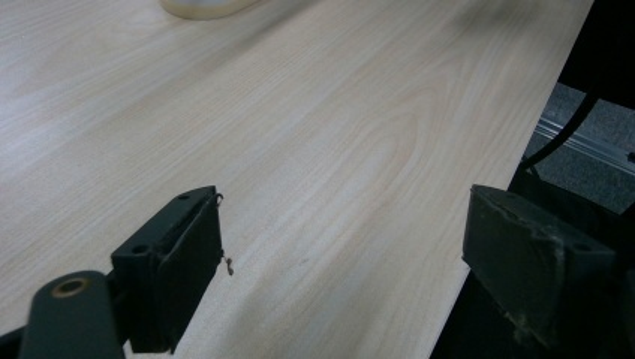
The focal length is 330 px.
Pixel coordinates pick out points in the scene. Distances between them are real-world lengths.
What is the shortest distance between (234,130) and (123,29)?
127 millimetres

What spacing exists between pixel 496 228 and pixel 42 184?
7.16 inches

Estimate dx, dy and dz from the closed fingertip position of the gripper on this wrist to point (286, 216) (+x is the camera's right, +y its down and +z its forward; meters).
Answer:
(-0.023, 0.009, 0.033)

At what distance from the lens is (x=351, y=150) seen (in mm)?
171

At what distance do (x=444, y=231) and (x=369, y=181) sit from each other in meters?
0.042

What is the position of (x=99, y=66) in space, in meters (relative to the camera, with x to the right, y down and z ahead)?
(-0.133, -0.069, 0.197)

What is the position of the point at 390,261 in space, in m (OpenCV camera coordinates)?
(0.031, 0.035, 0.139)

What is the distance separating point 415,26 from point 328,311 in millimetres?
223

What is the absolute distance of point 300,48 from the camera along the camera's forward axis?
222 mm

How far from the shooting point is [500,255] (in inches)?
3.07

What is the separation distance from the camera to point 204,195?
0.087 metres

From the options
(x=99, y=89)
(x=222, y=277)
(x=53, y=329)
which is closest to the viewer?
(x=53, y=329)

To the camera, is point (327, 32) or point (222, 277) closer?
point (222, 277)

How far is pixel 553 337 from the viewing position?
0.064m

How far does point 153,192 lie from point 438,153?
14.5 cm

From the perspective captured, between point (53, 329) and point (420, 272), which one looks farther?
point (420, 272)

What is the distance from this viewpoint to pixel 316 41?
0.229 m

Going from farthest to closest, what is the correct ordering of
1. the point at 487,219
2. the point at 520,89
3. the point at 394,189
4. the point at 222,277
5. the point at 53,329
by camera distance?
the point at 520,89 > the point at 394,189 > the point at 222,277 > the point at 487,219 > the point at 53,329

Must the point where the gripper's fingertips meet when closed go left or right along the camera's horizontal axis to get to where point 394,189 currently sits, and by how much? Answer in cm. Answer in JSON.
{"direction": "right", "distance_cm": 2.8}

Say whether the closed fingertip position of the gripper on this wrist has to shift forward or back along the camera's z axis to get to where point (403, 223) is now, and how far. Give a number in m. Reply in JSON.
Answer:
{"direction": "forward", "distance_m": 0.036}

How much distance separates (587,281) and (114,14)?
29.3cm

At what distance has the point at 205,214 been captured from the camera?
8.4 centimetres

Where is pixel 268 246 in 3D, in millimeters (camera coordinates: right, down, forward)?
(-21, 28, 137)

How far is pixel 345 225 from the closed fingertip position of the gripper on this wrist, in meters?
0.036

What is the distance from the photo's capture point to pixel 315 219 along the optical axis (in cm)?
14.6

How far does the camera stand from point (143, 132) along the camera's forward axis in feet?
0.549

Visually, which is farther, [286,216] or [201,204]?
[286,216]
